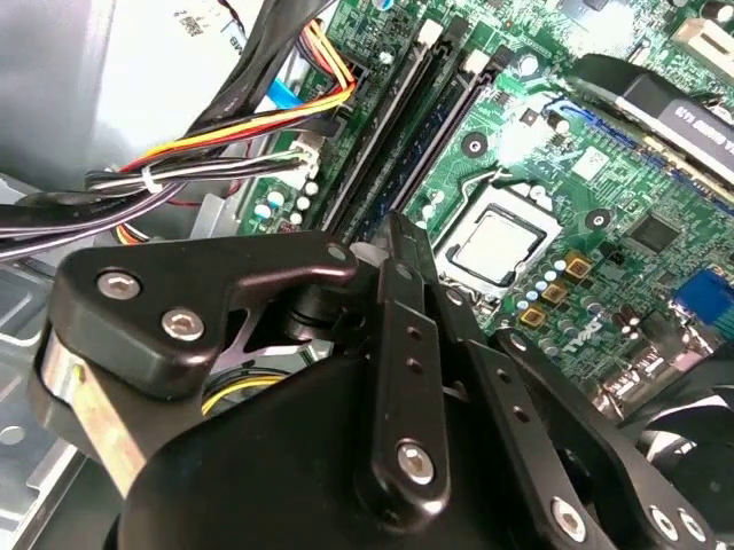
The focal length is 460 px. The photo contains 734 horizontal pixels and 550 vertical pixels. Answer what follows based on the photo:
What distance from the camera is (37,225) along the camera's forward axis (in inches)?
5.81

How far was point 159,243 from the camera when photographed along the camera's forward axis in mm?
89

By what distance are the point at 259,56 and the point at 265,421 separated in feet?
0.35

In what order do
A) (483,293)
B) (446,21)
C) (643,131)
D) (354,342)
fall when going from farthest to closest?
(483,293) → (446,21) → (643,131) → (354,342)

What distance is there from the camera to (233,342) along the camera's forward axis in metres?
0.10

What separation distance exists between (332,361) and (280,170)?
0.367ft

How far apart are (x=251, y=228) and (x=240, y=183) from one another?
0.02 m

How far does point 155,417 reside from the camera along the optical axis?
7.0cm

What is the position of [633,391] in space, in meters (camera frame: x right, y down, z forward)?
(0.162, 0.073, 0.272)

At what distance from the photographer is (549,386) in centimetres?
11.0

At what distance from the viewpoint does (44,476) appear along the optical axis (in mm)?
132

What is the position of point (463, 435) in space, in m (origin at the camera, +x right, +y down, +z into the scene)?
(0.018, 0.031, 0.084)

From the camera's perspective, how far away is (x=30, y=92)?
0.22 m

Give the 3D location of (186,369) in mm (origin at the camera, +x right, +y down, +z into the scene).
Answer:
(-28, 15, 70)

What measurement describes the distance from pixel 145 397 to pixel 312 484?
0.03 meters

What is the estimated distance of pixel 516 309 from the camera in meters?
0.25

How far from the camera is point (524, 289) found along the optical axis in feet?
0.80

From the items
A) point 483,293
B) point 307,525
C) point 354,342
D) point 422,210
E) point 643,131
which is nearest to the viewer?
point 307,525

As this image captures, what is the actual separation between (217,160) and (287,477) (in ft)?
0.43

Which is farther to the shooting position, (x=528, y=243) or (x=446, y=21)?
(x=528, y=243)

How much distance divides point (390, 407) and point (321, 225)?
149mm
